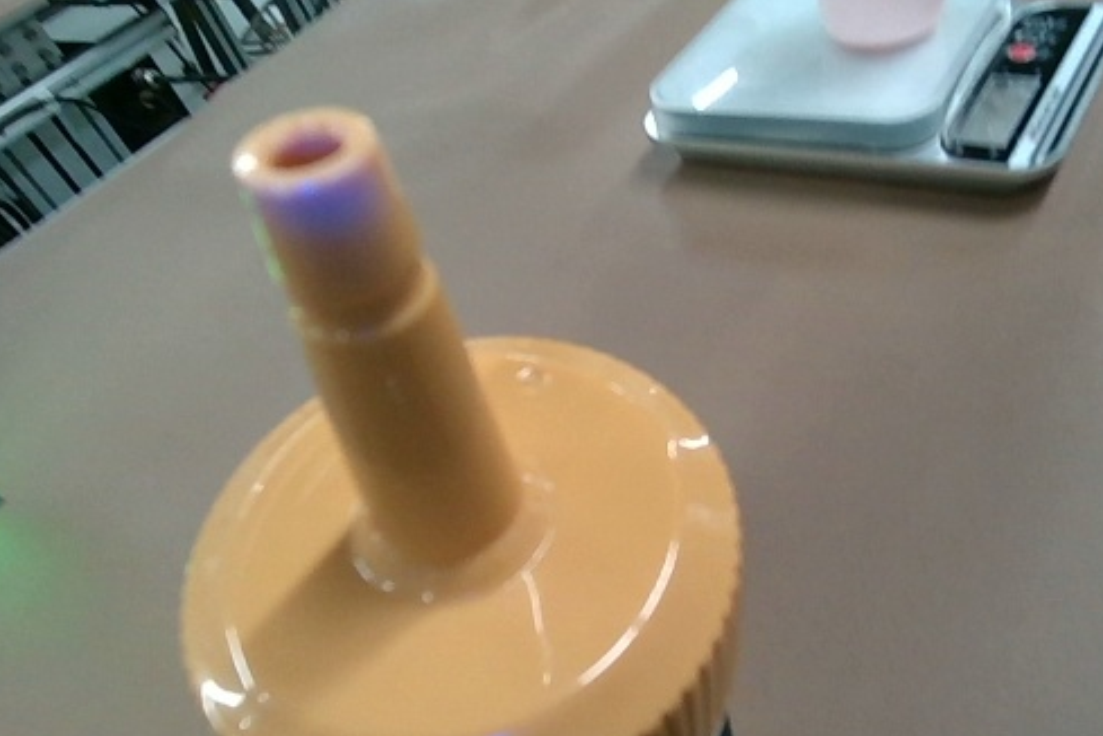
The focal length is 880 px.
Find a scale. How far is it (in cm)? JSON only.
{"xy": [977, 104], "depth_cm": 38.7}
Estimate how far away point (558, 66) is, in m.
0.577
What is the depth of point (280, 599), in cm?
8.5
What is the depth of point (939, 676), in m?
0.243
